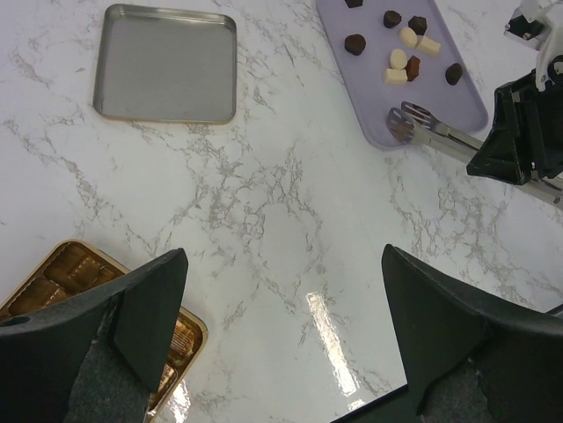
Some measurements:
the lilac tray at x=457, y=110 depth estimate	56 cm
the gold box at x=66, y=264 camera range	37 cm
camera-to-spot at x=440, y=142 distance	44 cm
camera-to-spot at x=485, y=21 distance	63 cm
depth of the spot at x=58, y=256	35 cm
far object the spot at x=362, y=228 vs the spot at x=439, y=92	The spot at x=439, y=92
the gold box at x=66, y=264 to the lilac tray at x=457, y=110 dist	59 cm
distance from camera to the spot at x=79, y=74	46 cm
